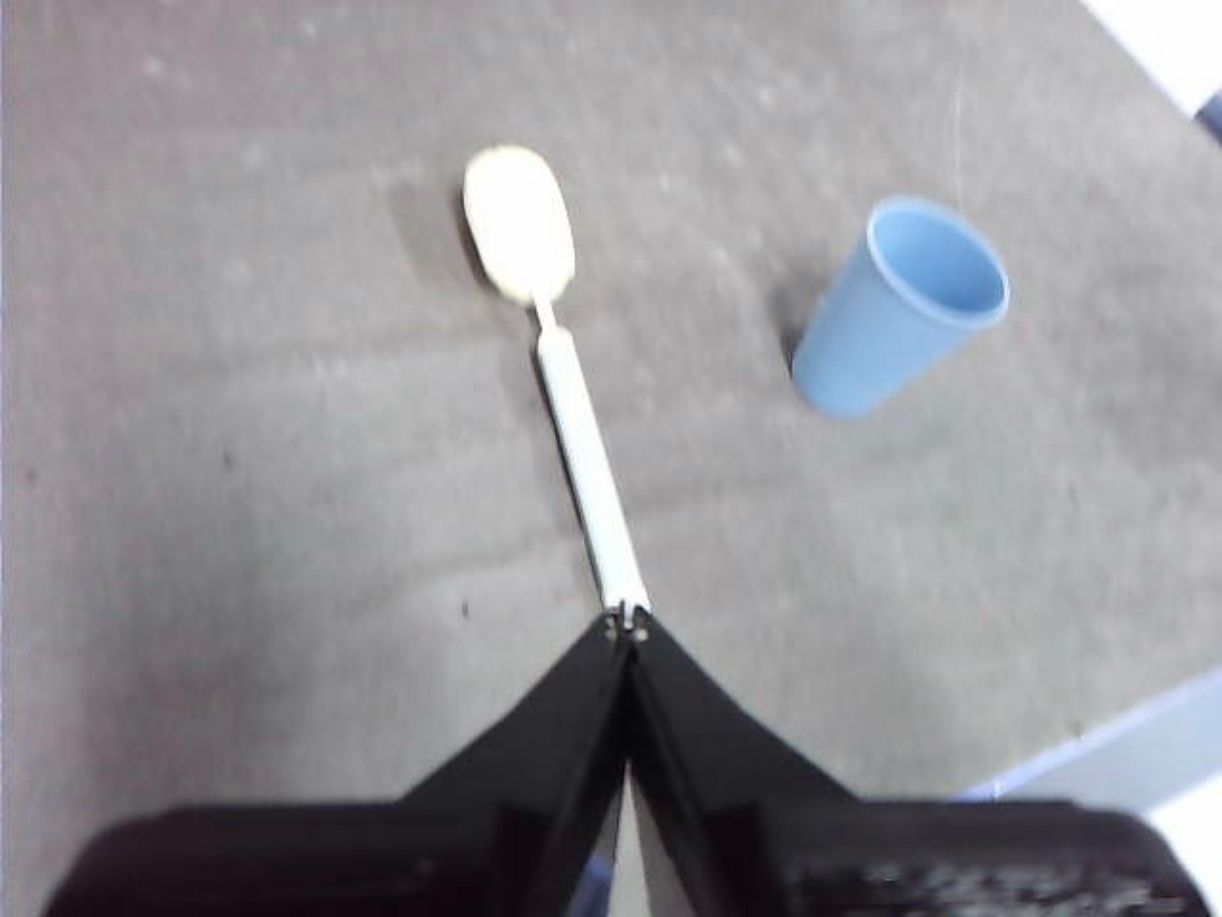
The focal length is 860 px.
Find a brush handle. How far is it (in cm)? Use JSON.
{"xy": [621, 583], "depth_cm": 40.3}
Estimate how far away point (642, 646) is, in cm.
11.5
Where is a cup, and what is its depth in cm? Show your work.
Pixel: (867, 325)
Edges: (850, 417), (963, 218)
Size in pixels = √((963 - 850)² + (417 - 218)²) = 229 px
Physical size ≈ 12.4 cm
Distance from the camera = focal length · physical size / size in pixels = 860 · 12.4 / 229 = 46.6 cm
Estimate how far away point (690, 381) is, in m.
0.492
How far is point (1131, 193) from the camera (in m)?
0.779
